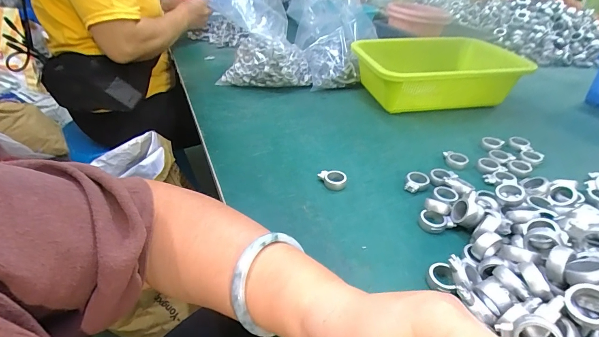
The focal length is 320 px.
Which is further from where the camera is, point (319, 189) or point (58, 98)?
point (58, 98)

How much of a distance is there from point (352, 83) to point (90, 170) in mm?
496

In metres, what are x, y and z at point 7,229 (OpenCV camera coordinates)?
(-0.158, 0.033, 0.174)

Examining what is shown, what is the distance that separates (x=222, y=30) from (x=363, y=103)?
53.6 centimetres

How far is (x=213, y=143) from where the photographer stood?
0.444 m

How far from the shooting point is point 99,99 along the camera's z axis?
0.754 meters

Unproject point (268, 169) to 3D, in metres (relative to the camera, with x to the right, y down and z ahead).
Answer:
(-0.039, 0.001, 0.397)

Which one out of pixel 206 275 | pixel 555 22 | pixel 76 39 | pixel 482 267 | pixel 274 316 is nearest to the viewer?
pixel 274 316

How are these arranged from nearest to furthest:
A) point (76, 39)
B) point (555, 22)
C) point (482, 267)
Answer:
point (482, 267), point (76, 39), point (555, 22)

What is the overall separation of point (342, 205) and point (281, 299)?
0.562 feet

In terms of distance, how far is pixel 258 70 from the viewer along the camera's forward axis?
577mm

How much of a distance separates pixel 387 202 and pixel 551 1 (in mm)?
842

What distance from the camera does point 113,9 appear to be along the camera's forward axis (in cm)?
61.9

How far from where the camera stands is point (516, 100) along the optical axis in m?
0.576

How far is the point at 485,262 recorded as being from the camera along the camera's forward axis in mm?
265

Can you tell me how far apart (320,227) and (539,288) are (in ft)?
0.577

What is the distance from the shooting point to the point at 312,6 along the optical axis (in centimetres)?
65.5

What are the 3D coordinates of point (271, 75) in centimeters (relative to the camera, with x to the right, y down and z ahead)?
(-5.0, -16.9, 58.1)

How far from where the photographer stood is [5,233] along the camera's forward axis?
6.78 inches

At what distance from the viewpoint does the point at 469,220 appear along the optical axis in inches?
11.85

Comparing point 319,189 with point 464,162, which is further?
point 464,162

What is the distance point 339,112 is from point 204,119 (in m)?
0.220

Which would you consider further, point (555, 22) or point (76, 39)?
point (555, 22)
